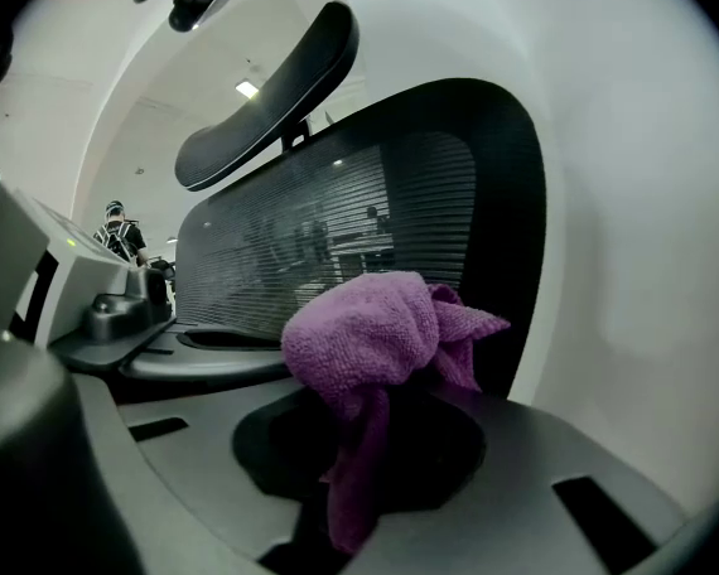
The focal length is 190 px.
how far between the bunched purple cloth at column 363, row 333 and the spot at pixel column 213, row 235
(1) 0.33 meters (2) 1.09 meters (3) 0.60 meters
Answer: 1
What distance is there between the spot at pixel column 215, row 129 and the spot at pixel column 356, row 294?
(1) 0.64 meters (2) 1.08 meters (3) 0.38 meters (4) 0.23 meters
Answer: 3
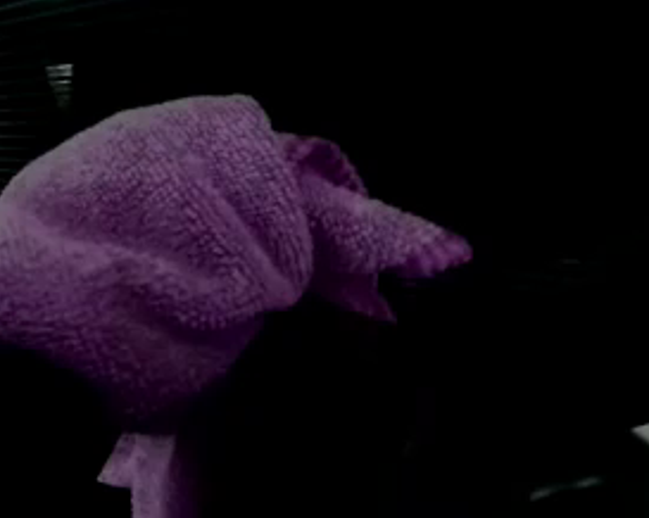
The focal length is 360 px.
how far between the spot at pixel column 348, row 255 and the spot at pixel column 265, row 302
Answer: 0.03 meters.
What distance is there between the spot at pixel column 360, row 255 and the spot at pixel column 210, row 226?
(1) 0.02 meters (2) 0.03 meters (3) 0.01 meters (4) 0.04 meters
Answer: 4
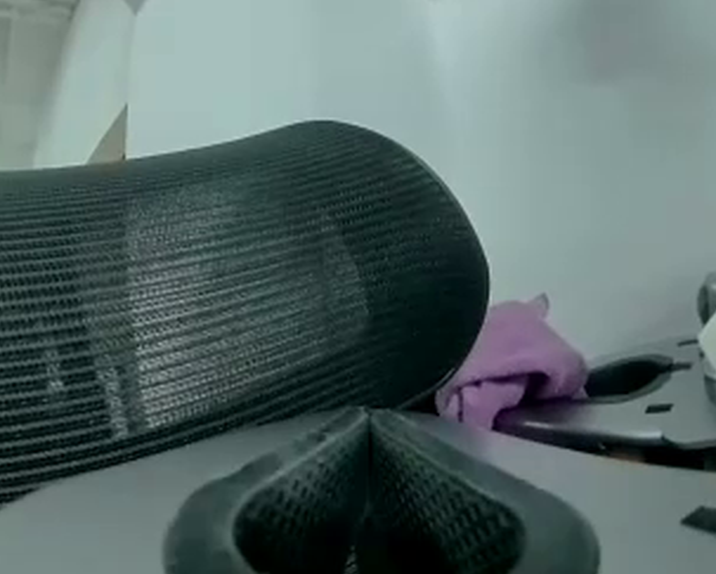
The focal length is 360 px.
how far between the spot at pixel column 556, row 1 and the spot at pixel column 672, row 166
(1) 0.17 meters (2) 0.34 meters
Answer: 1
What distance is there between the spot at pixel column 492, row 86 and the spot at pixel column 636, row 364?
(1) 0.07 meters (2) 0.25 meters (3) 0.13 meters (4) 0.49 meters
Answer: 2
